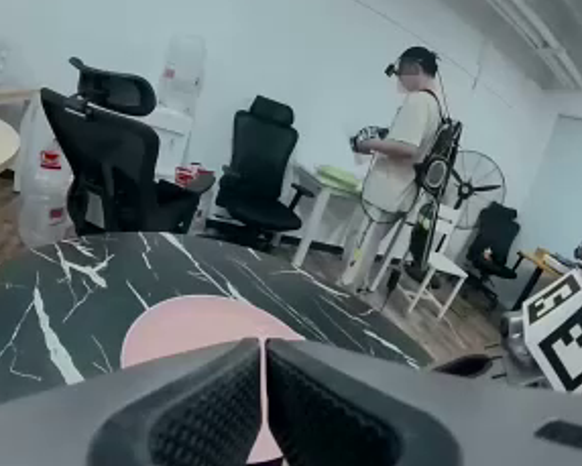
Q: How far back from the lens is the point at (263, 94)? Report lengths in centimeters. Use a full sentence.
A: The estimated depth of the point at (263, 94) from the camera is 203.6 cm.
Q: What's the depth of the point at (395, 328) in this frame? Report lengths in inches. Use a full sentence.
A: The point at (395, 328) appears at a camera distance of 25.2 in.
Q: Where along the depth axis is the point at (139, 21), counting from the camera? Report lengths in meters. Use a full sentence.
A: Relative to the camera, the point at (139, 21) sits at a depth of 1.555 m.
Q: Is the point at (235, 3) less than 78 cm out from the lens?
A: no
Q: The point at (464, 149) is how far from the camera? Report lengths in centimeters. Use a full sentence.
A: From the lens, the point at (464, 149) is about 287.9 cm away.
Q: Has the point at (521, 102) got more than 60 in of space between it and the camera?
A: yes
